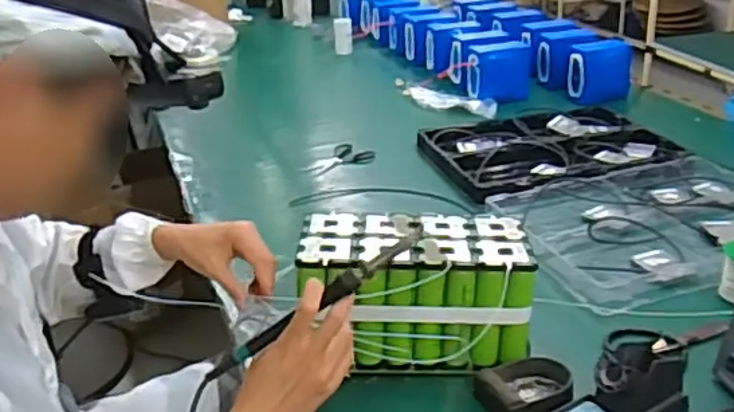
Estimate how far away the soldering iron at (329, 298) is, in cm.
72.8
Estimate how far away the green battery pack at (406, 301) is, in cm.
93.6
